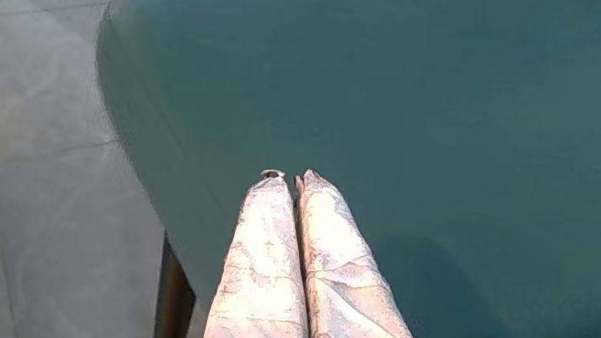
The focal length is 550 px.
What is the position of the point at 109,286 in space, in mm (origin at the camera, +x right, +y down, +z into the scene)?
(-318, 195, 861)

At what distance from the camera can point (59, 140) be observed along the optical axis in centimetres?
109.3

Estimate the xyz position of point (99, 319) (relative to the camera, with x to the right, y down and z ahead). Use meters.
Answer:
(-0.317, 0.237, 0.813)

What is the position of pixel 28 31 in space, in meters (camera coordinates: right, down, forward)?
(-0.705, -0.357, 1.374)

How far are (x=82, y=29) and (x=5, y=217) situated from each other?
0.68 meters

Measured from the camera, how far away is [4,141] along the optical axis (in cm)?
106.2

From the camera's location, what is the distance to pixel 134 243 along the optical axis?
0.94 m

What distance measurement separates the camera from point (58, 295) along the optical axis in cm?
82.8

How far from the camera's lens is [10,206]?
943mm

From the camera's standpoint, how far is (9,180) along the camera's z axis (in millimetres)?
988

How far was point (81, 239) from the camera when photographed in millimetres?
920

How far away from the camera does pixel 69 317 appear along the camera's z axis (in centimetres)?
80.5

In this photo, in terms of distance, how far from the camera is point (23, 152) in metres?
1.05
